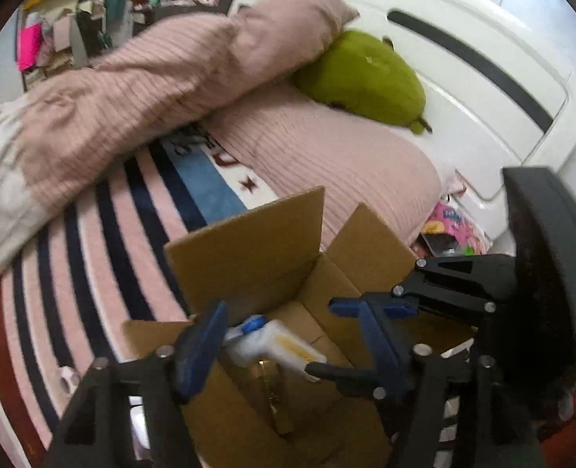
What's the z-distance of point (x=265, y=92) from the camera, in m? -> 0.476m
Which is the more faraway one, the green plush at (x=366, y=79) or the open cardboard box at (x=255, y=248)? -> The green plush
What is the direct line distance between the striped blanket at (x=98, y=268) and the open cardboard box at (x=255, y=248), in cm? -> 25.7cm
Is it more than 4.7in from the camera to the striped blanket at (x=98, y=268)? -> Yes
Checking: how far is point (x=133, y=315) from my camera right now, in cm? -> 24.1cm
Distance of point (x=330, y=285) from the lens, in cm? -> 24.2cm
